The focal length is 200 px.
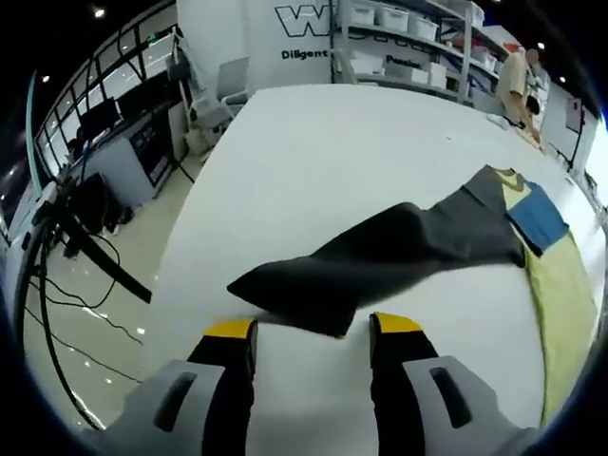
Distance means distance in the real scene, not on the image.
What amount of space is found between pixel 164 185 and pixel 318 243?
2011 mm

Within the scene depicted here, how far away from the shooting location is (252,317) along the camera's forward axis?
5.23 inches

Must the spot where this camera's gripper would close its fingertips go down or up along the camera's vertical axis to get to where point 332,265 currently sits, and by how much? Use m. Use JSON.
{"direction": "up", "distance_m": 0.025}

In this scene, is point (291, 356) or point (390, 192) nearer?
point (291, 356)

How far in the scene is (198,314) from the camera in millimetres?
133

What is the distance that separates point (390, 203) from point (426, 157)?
15.0cm

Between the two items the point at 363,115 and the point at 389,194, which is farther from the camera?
the point at 363,115

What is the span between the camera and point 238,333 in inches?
3.34

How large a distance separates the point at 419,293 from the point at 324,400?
106 millimetres

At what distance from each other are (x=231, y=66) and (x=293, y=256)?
2029 millimetres

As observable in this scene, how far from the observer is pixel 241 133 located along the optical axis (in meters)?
0.355

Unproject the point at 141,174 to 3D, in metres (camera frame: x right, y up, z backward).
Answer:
(-1.387, 0.445, -1.196)

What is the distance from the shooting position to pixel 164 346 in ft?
0.365

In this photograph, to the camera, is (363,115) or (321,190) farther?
(363,115)

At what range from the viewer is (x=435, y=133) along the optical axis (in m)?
0.348

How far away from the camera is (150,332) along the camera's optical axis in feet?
0.385

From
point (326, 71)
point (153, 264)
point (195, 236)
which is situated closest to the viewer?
point (195, 236)

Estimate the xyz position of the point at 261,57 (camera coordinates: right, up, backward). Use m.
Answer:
(-0.524, 1.910, -1.609)

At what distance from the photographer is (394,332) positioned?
8.2 cm

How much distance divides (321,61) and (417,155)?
233.6cm

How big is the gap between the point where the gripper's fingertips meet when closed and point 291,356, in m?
0.037

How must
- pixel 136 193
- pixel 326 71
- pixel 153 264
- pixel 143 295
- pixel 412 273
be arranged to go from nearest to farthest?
pixel 412 273 → pixel 143 295 → pixel 153 264 → pixel 136 193 → pixel 326 71

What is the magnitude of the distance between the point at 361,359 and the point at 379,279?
58 millimetres

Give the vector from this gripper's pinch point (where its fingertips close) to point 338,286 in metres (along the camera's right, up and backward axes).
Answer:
(0.023, 0.012, -0.005)

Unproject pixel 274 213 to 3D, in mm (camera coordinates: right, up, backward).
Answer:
(-35, 15, -201)

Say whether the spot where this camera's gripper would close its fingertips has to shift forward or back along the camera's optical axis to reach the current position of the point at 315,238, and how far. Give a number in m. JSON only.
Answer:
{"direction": "forward", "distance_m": 0.053}

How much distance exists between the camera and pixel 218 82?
142.2cm
